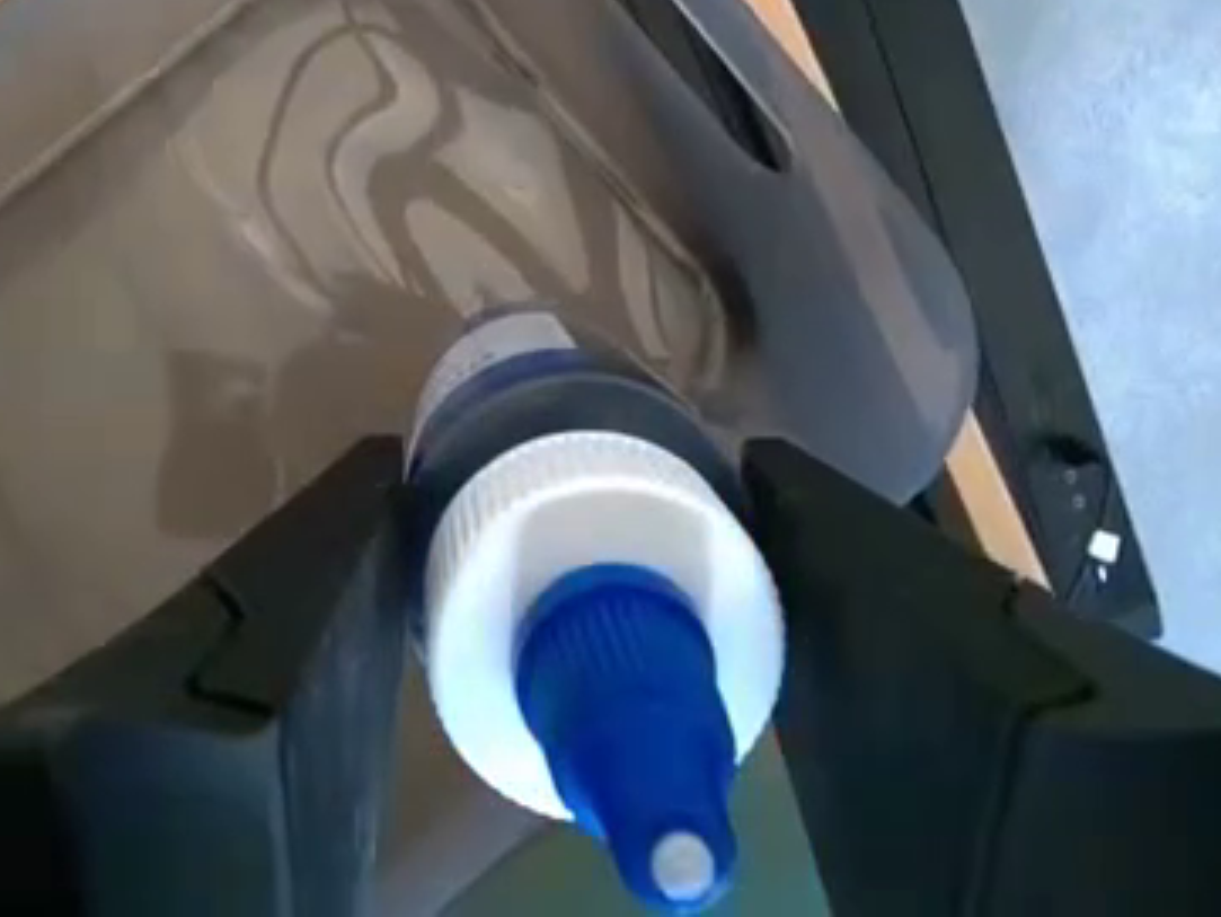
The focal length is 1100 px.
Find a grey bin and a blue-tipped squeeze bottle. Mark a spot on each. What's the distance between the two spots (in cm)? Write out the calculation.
Grey bin: pixel (109, 343), depth ≈ 22.0 cm
Blue-tipped squeeze bottle: pixel (593, 610), depth ≈ 8.1 cm
Offset in the image plane ≈ 8.4 cm
Depth offset = 22.0 - 8.1 = 13.9 cm
Total distance = √(offset in the image plane² + depth offset²) = √(8.4² + 13.9²) = 16.2 cm
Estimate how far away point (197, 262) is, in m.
0.221
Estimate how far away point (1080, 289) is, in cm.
106.0
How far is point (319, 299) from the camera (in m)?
0.222
